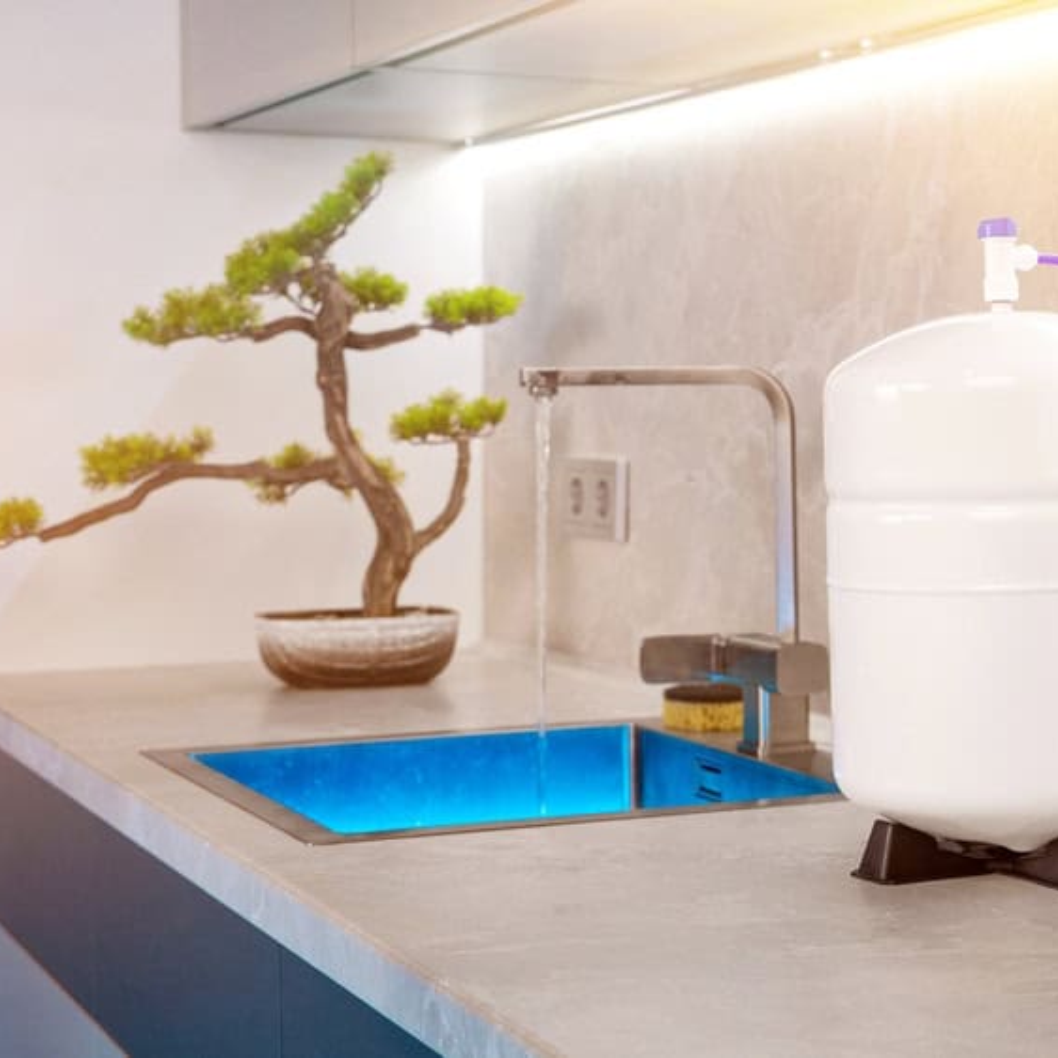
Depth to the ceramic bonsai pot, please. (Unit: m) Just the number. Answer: 3.4
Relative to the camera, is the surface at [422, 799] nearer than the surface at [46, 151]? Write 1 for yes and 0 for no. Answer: 1
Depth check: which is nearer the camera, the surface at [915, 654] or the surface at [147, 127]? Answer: surface at [915, 654]
